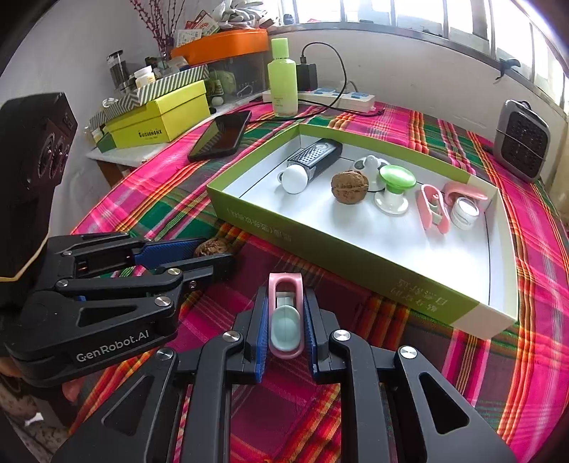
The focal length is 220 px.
Check which of the point at (259, 86) and the point at (386, 341) is farther from the camera. -> the point at (259, 86)
How far away does the point at (229, 172) sit from the point where this was shot? -> 178 mm
Which lies at a shorter distance from the camera: the point at (346, 355) or the point at (141, 112)? -> the point at (346, 355)
I'd like the distance from the camera to the point at (134, 174). -> 296 mm
Quick one: depth of the point at (313, 184)? -> 205 mm
How much is the distance from the point at (229, 172) to the point at (386, 341)? -> 173 mm
How long would a straight line from the point at (313, 184) to the point at (141, 112) be? -> 396 mm
What's the straight distance from the point at (134, 174) over to the point at (259, 86)? -> 476 mm
